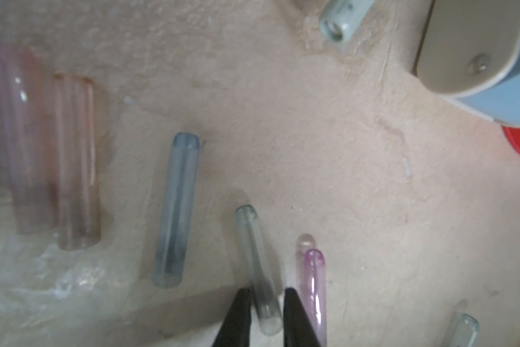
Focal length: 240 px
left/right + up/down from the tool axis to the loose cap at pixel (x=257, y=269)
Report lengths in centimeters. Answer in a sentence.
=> To center the loose cap at pixel (x=257, y=269) on the tool axis, the gripper moves 0.5 cm to the left and 1.6 cm up.
